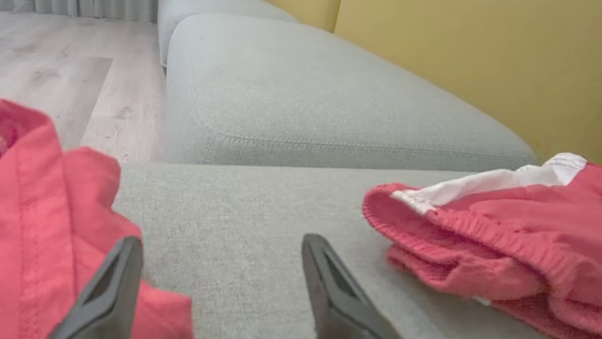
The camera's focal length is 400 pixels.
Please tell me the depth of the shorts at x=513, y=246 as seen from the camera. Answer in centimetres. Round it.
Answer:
20
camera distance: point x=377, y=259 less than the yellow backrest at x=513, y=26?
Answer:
yes
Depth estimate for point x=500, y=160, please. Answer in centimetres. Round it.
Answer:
64
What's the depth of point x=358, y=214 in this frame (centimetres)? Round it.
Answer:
29
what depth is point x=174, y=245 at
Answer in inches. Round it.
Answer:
8
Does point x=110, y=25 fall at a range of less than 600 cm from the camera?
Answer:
yes
